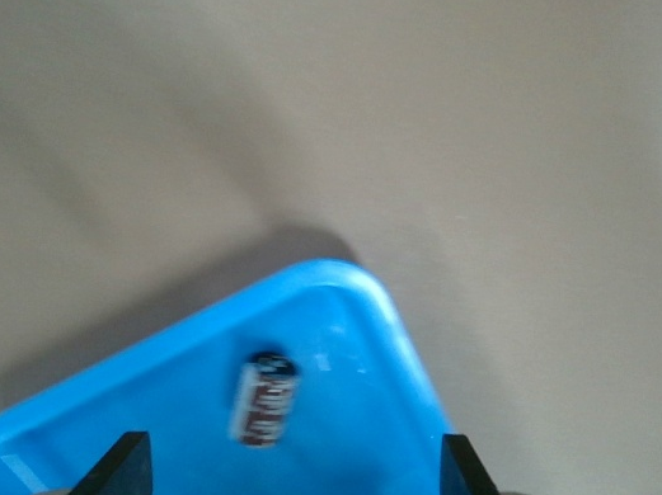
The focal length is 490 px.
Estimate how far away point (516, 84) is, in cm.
25.6
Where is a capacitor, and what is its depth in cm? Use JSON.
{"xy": [263, 400], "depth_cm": 26.2}
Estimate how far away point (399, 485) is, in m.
0.330
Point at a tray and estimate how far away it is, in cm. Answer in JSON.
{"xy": [336, 276], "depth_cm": 24.3}
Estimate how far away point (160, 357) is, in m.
0.247
